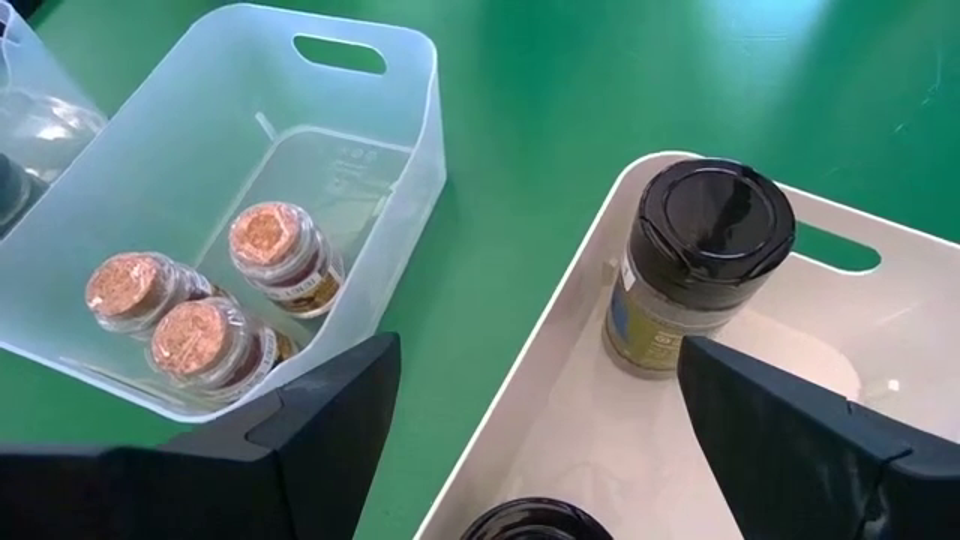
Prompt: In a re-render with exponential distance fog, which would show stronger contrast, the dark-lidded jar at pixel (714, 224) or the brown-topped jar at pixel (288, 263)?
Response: The dark-lidded jar.

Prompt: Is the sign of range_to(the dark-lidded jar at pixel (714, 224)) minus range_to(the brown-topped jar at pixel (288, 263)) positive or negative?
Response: Negative.

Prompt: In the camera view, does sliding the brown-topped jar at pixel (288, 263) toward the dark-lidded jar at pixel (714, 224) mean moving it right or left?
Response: Right.

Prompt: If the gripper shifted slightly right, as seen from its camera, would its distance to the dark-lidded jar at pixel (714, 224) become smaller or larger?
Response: Smaller.

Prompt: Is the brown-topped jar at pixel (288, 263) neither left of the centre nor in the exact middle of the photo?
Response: No.

